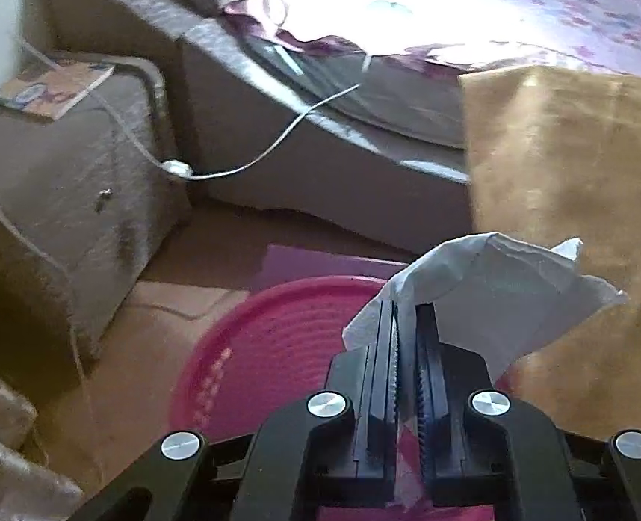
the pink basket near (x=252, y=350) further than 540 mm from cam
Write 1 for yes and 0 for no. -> 0
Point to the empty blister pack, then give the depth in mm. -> No empty blister pack in view, so I can't say.
